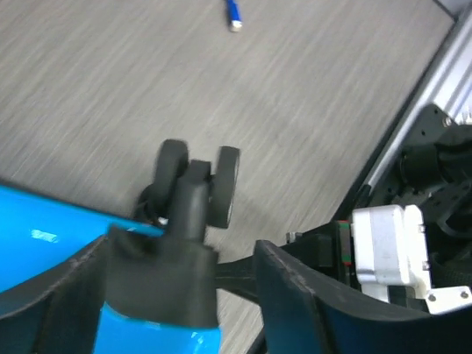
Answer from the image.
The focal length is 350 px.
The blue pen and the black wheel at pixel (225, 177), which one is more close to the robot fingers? The black wheel.
